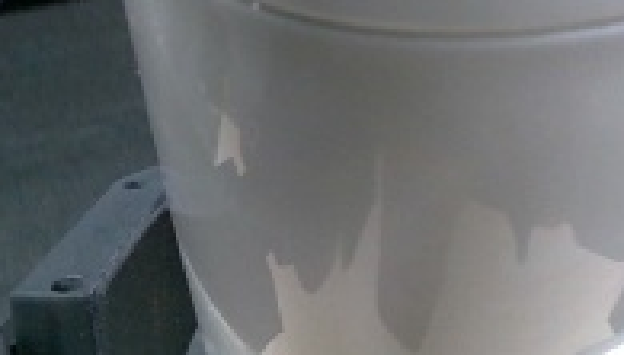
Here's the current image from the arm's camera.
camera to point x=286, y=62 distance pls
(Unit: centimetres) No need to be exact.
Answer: About 5cm
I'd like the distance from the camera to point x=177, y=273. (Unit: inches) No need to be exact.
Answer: About 4in
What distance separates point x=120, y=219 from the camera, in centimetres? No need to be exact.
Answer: About 9cm
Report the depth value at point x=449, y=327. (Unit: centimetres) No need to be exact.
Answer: About 6cm
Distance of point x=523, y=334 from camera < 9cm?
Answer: Yes
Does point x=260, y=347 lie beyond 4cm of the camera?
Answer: Yes
